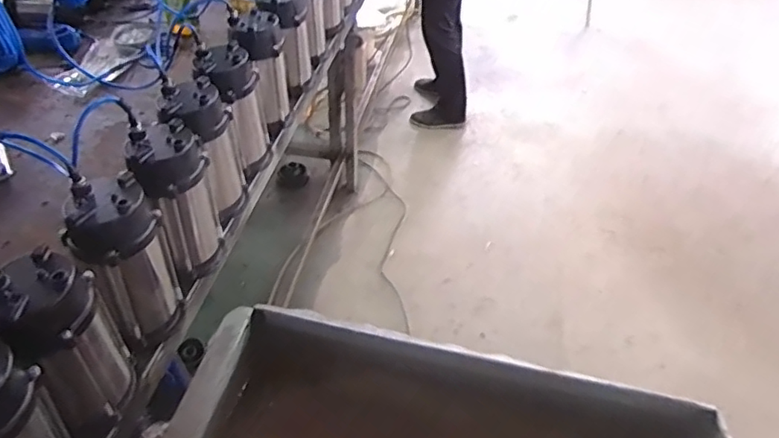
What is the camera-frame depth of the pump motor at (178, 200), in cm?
99.7
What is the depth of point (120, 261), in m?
0.843
